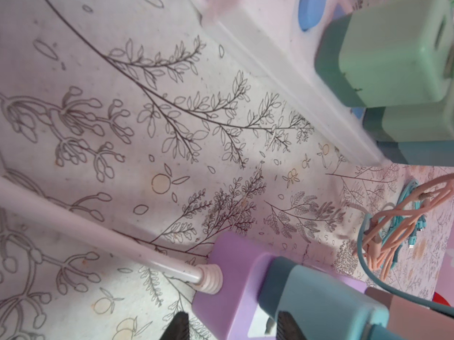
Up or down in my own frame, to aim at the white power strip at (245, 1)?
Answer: Up.
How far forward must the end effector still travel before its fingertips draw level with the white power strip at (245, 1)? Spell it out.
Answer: Five centimetres.
